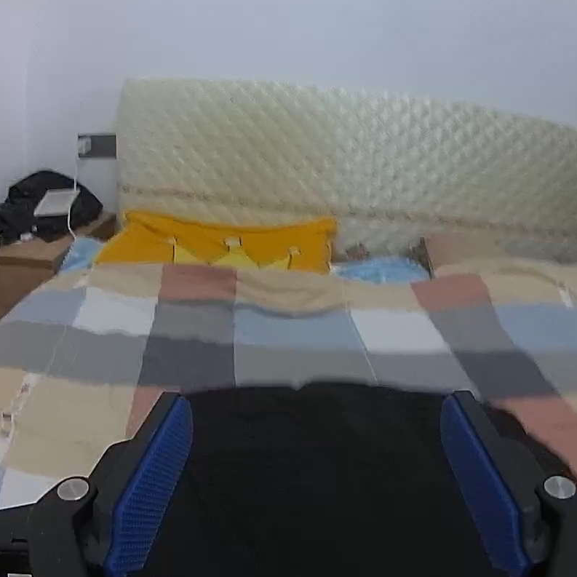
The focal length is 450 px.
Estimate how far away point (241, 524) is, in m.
0.370
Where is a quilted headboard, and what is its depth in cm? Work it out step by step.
Pixel: (399, 166)
Edges: (369, 247), (383, 95)
Apparent size = √((383 - 369)² + (247 - 95)²) = 153 px
True size ≈ 46.4 cm
Distance = focal length · true size / apparent size = 450 · 46.4 / 153 = 136.5 cm
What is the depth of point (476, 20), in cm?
118.2
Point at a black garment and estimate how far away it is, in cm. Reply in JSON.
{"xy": [318, 511], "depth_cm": 38.5}
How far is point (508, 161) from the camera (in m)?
1.256
